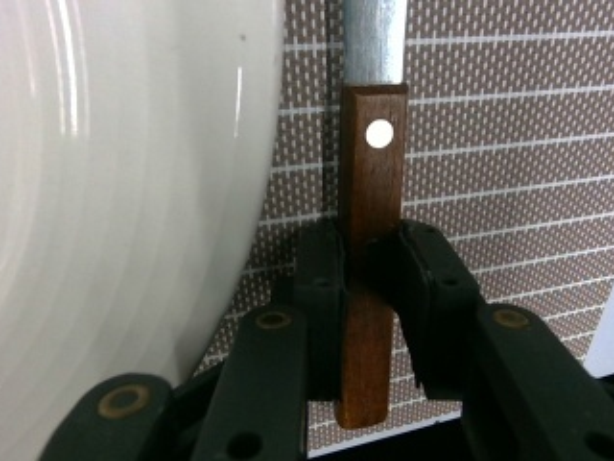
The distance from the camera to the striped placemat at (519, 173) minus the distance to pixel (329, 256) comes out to 3.1 centimetres.
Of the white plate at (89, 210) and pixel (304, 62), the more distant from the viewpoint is pixel (304, 62).
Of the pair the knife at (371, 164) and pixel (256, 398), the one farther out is the knife at (371, 164).
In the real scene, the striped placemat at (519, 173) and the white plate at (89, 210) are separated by 10.1 centimetres, point to point.
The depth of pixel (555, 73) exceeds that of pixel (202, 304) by 3.3 centimetres.
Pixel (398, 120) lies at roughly 7.5 centimetres from the camera.
